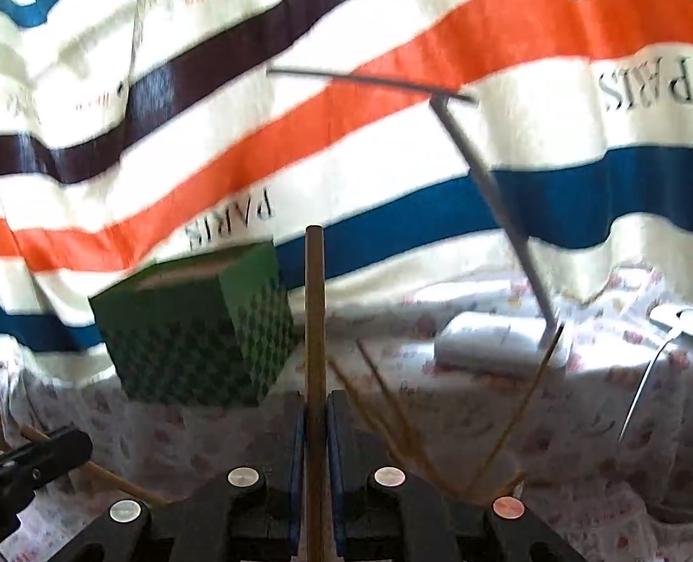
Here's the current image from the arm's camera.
### Is the spot at pixel [148, 449] out past 8.6 inches from the camera?
Yes.

### If I'm looking through this camera, how far away is the spot at pixel [512, 427] in inches?
12.2 inches.

### Assess if the spot at pixel [417, 552] is at a larger distance from the camera than the spot at pixel [572, 400].
No.

### Distance of the spot at pixel [589, 214] from camera < 16 inches?
Yes.

### What's the camera depth reading for the spot at pixel [162, 153] in inches?
13.7 inches.

### Tell me the distance from the viewpoint to the spot at pixel [565, 117]. Report lengths in inches.
8.8 inches.

### Any idea how far the spot at pixel [512, 427] is from the spot at pixel [148, 449] in inches?
16.9 inches.

